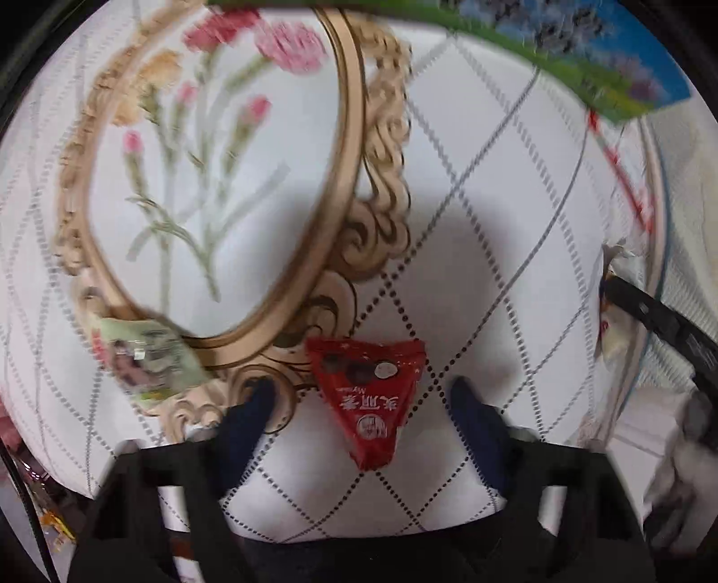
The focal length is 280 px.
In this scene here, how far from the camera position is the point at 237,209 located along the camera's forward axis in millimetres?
114

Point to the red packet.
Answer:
(368, 395)
